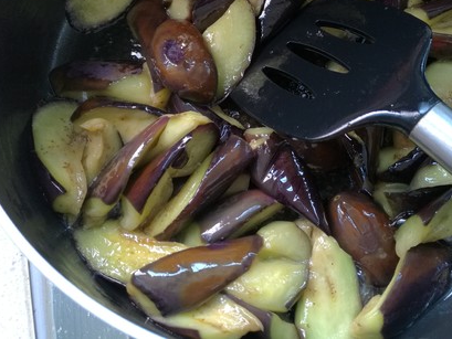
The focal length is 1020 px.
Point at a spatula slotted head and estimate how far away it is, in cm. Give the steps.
Location: (339, 71)
Edges: (231, 95), (428, 49)
Span in the image = √((428 − 231)² + (95 − 49)²) = 202 px
Physical span ≈ 9.8 cm
Depth = focal length × physical span ÷ span in the image = 1020 × 9.8 ÷ 202 = 49.5 cm
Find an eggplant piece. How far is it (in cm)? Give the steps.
Location: (191, 275)
Edges: (134, 299), (261, 245)
Span in the image = √((261 − 134)² + (299 − 245)²) = 138 px
Physical span ≈ 6.2 cm
Depth = focal length × physical span ÷ span in the image = 1020 × 6.2 ÷ 138 = 45.8 cm
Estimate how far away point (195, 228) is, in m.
0.492
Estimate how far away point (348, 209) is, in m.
0.487
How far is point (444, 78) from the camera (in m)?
0.533
